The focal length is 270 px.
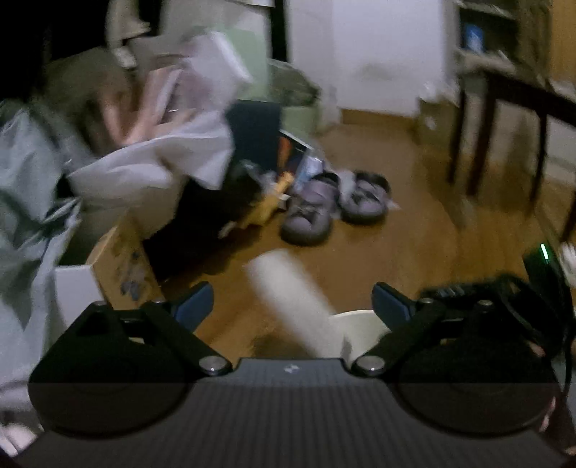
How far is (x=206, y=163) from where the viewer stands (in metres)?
0.357

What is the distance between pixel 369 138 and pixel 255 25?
0.922m

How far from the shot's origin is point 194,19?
58.0 cm

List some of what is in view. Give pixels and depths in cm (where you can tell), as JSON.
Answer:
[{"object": "blurred white slide", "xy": [288, 295]}, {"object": "cardboard box", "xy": [119, 266], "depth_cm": 29.1}]

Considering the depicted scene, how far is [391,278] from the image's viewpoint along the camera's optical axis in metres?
0.500

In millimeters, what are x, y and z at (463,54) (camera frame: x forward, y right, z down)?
(469, 441, -447)

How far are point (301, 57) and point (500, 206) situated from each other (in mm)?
1121

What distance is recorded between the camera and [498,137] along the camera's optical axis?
44.35 inches

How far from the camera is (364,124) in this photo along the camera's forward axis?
1.774m

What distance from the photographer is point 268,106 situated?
67.1 centimetres

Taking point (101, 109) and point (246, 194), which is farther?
point (246, 194)

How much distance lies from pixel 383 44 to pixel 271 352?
73.60 inches

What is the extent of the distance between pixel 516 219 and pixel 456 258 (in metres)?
0.418

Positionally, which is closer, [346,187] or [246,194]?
[246,194]

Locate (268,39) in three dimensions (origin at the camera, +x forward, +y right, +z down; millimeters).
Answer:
(1005, -103, -864)

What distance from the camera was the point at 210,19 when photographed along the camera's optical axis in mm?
704

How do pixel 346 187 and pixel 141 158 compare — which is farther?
pixel 346 187

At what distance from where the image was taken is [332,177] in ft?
2.438
